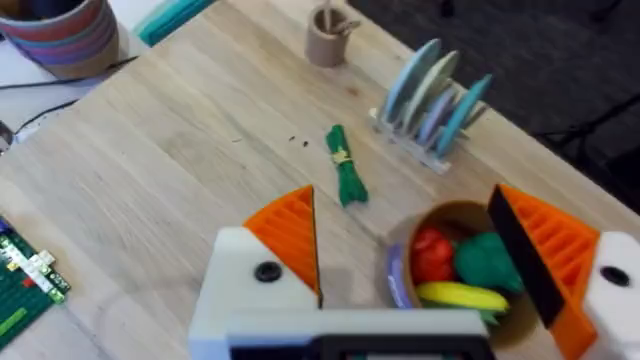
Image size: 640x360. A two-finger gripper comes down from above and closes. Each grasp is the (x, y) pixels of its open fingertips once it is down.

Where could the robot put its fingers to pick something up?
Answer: [[325, 168], [359, 163]]

